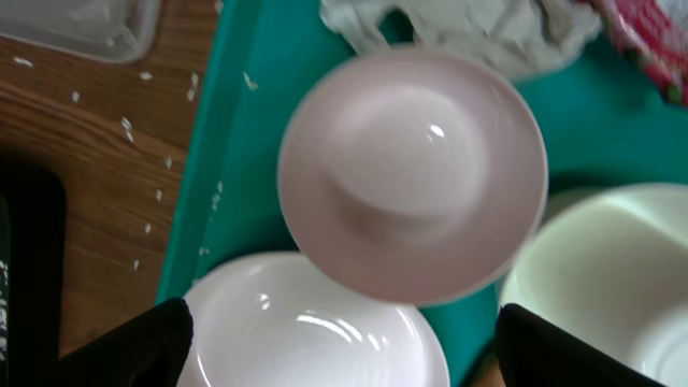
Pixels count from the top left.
Operator: Tell me the sideways distance I'd have to cover to line up with the plate located at 290,331. Roughly is fine.
Robot: 0.04 m to the left
Operator: In the hand cam, gripper up or down to aim squarely at the plate located at 290,331?
Robot: down
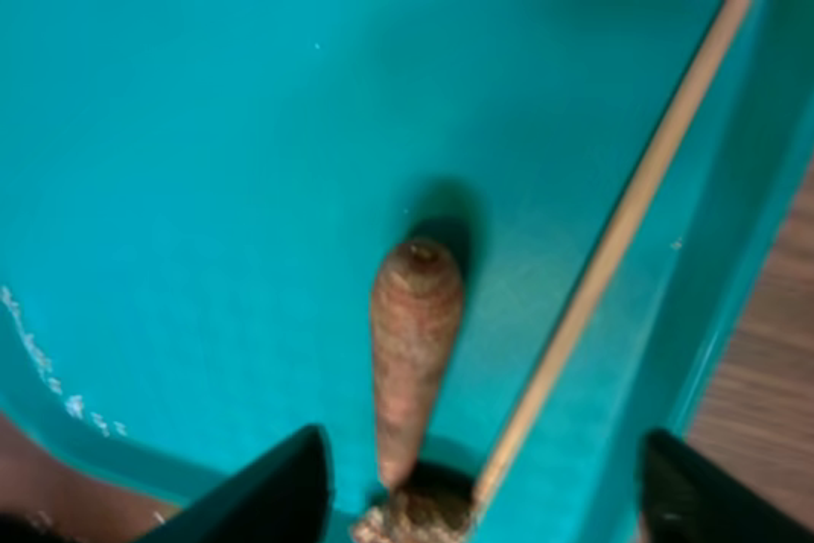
Operator: Tell me the sideways distance I'd have to cover to line up with the wooden stick. Roughly is fine.
Robot: 0.04 m to the right
Operator: In the hand cam, gripper up or down to aim squarely at the wooden stick?
Robot: up
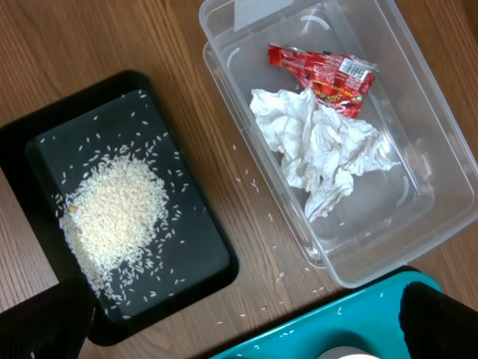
Operator: Tell me the sideways distance I'd have to cover to line up with the teal tray located at 357,322. Roughly is fine.
Robot: 0.14 m to the right
Operator: In the hand cam, gripper up or down to aim squarely at the red shiny snack wrapper?
Robot: up
